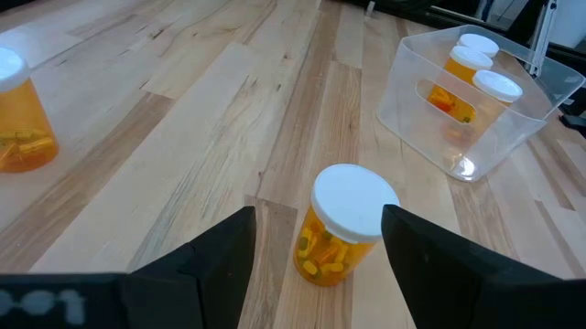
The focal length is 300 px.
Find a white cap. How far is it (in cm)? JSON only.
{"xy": [352, 192], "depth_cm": 15.5}
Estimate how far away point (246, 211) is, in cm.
10.1
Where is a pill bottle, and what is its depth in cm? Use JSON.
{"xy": [341, 234], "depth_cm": 14.3}
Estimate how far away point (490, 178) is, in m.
0.301
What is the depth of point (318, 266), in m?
0.173
